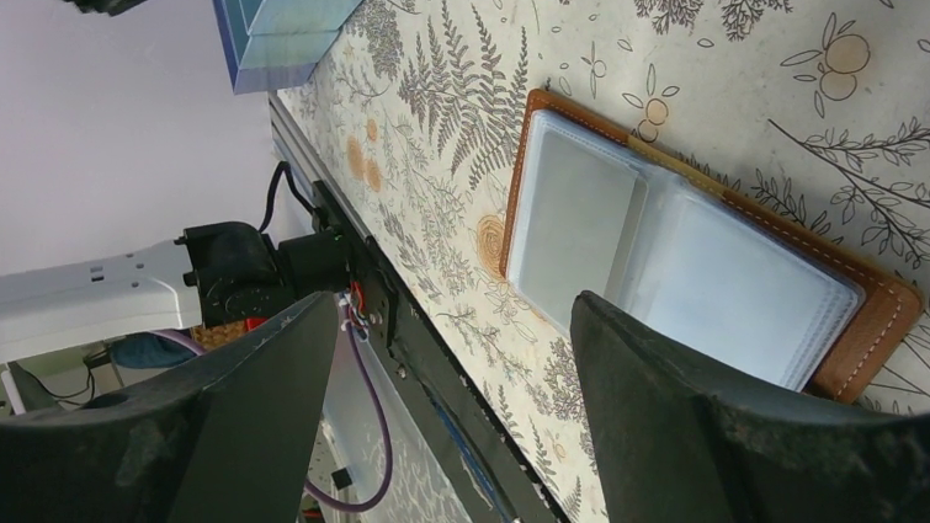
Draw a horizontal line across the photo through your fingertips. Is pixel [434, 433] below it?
yes
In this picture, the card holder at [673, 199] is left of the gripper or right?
right
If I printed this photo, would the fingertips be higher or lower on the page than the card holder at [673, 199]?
lower
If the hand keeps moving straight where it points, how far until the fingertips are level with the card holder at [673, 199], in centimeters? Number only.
4.1
